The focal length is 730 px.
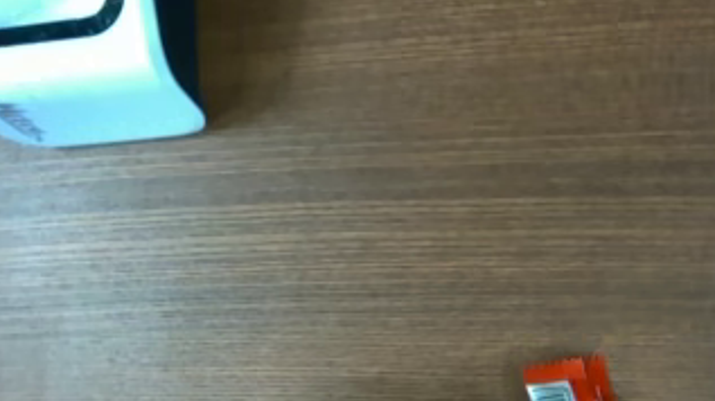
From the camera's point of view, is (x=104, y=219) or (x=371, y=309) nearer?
(x=371, y=309)

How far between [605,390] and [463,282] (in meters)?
0.067

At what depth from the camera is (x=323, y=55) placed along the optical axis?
30.9 cm

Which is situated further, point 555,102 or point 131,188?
point 131,188

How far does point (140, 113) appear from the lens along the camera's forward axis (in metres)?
0.289

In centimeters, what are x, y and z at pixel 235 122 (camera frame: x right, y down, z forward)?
(-5.1, -3.2, 31.3)

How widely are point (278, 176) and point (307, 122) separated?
26mm

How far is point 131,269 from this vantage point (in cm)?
31.3

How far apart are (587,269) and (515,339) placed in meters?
0.039

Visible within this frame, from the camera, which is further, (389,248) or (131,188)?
(131,188)

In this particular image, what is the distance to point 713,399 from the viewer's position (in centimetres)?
26.4

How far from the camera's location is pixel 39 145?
32.0 cm

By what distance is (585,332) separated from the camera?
10.86 inches

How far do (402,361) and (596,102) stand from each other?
0.420 feet

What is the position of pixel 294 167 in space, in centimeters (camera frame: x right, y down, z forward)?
(-2.6, -1.3, 30.6)

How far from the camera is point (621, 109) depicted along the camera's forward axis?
0.284 meters

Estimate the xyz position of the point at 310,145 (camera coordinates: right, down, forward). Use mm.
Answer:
(-19, -23, 306)

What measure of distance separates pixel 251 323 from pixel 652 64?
0.627ft

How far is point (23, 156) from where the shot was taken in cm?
32.9

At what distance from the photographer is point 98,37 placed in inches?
10.14

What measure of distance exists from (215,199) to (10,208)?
94mm
